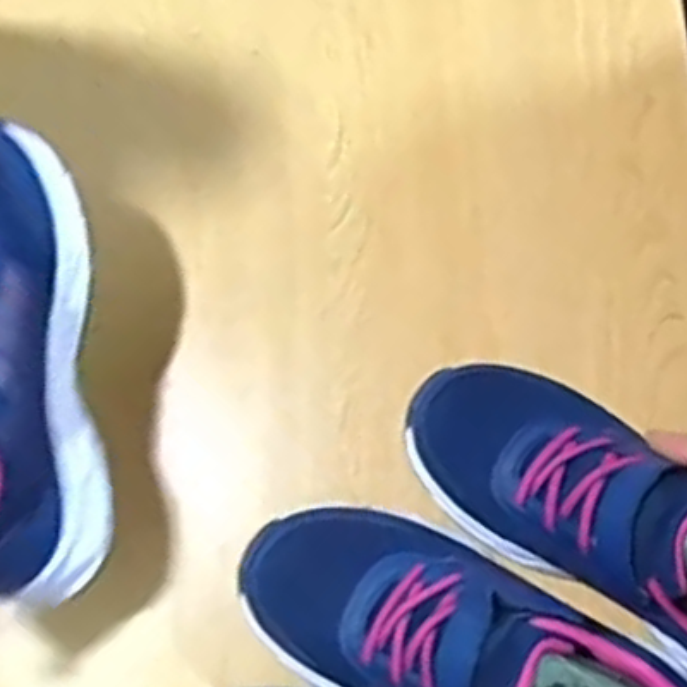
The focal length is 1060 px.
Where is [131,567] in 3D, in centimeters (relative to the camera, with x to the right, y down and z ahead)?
(-10.9, 11.7, 57.8)

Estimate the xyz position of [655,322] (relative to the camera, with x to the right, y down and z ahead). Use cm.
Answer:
(17.5, -1.2, 57.9)

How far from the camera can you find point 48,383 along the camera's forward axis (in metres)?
0.538

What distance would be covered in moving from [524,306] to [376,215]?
0.337 ft

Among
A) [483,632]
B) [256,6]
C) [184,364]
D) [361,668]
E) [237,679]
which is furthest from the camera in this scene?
[256,6]

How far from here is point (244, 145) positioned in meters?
0.645

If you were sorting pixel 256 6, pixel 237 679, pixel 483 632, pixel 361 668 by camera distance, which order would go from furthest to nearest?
pixel 256 6, pixel 237 679, pixel 361 668, pixel 483 632

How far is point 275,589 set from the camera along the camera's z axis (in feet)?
1.734

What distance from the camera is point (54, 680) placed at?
0.562 metres

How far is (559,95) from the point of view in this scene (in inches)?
25.01

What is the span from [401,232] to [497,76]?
119mm

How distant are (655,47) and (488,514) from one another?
31.2cm

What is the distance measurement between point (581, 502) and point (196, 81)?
353 millimetres

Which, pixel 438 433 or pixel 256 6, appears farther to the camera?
pixel 256 6

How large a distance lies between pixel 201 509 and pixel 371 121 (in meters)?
0.247

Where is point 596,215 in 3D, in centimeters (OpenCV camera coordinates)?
(15.0, -7.6, 61.1)

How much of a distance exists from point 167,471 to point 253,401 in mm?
59

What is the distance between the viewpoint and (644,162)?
0.619 meters

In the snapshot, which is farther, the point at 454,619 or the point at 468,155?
the point at 468,155

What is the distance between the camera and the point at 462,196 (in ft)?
2.037

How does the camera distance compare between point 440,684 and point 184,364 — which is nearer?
point 440,684

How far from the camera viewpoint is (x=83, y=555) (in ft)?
1.747

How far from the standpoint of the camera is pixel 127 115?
2.162ft
